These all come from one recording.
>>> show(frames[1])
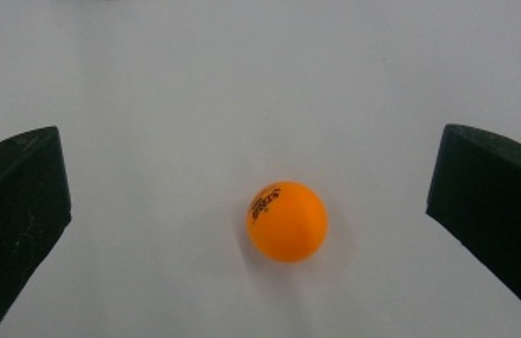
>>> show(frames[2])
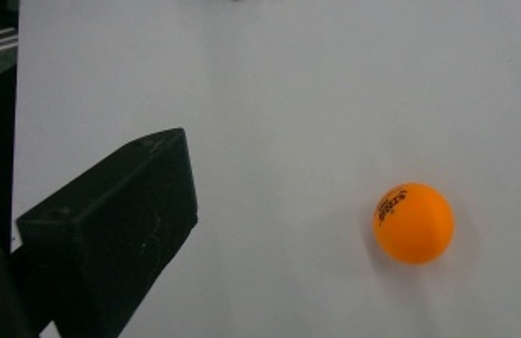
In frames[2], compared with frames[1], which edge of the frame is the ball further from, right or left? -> left
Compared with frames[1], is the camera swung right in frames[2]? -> no
